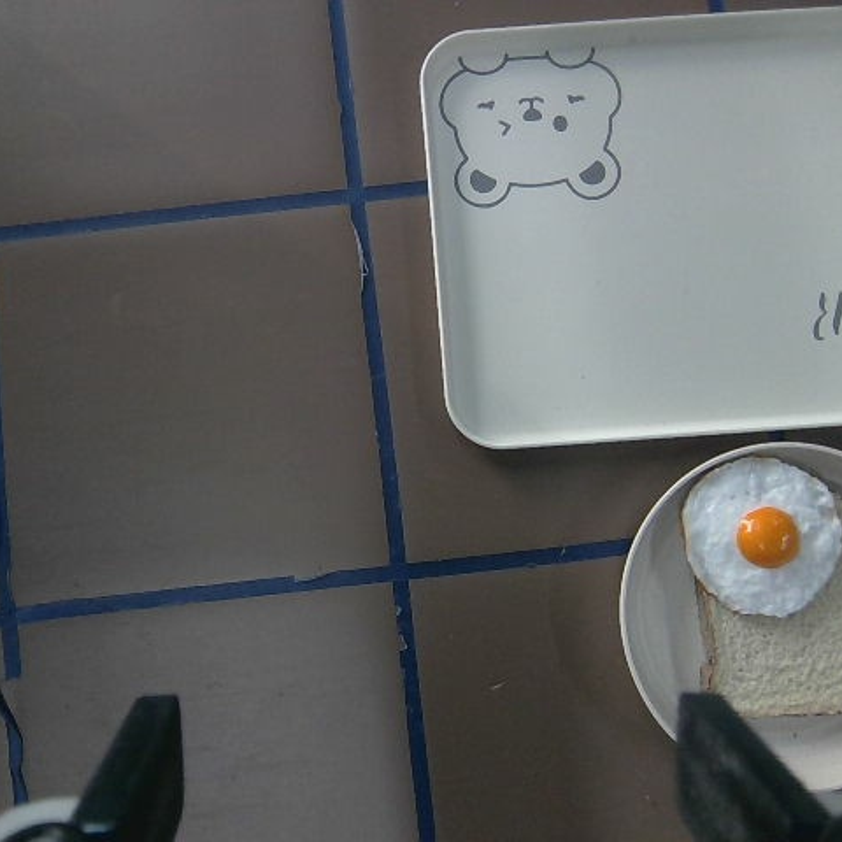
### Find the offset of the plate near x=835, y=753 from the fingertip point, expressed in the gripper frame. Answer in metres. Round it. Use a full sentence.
The hand-frame displacement from the fingertips to the plate near x=835, y=753 is 0.26 metres right, 0.17 metres down and 0.29 metres forward.

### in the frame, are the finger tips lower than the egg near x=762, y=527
Yes.

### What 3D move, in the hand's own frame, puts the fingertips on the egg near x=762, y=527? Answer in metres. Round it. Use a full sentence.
Using the gripper's own axes, the move from the fingertips to the egg near x=762, y=527 is 0.22 metres right, 0.03 metres down and 0.30 metres forward.

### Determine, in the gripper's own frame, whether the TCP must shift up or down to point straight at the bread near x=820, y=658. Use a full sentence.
For pointing at the bread near x=820, y=658, the required vertical shift in the end effector's frame is down.

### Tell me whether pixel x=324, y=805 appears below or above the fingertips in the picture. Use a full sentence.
In the picture, pixel x=324, y=805 is below the fingertips.

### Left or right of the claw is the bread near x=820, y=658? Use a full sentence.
From the hand's current position, the bread near x=820, y=658 is to the right.

